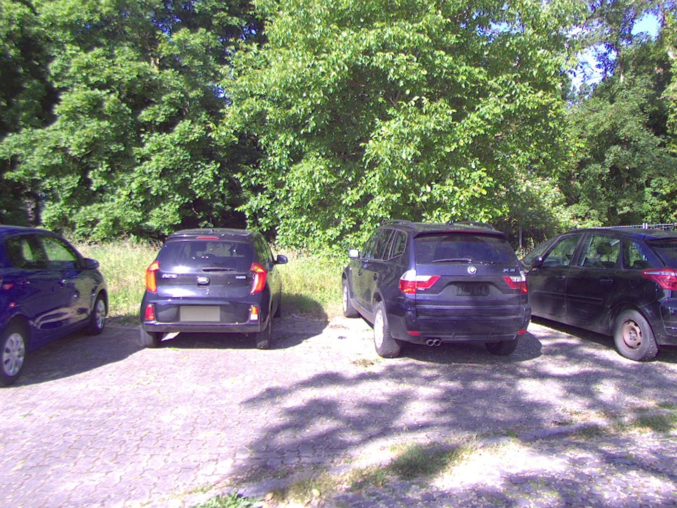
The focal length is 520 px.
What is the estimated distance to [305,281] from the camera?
1042 centimetres

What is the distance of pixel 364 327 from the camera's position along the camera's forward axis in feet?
27.0

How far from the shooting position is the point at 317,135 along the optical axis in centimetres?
1527

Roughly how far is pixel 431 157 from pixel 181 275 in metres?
8.69

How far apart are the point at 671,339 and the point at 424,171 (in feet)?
26.0

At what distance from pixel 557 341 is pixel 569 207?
21.1 meters

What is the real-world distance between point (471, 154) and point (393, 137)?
3.53 meters

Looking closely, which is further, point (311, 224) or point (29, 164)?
point (29, 164)

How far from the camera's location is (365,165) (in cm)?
1489

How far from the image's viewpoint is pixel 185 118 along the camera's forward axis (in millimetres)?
16714

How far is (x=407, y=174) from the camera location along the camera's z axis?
562 inches

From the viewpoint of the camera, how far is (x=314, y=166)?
14.3 meters

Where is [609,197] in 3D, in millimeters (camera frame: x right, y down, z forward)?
(14493, -2930, 27311)

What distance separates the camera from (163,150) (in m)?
16.5

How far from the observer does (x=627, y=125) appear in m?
24.2

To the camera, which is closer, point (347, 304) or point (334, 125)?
point (347, 304)

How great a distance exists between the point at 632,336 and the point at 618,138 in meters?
26.5

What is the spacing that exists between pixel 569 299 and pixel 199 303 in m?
5.34

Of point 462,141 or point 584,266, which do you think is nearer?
point 584,266

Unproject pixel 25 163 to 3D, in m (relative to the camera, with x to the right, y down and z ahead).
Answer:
(-10.90, -3.02, 18.30)

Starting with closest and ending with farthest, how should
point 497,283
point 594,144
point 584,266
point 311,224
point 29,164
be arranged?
point 497,283 → point 584,266 → point 311,224 → point 29,164 → point 594,144

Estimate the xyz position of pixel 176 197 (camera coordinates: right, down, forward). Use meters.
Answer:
(-5.30, -1.79, 17.10)

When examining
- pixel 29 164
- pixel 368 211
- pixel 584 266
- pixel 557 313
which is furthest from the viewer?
pixel 29 164
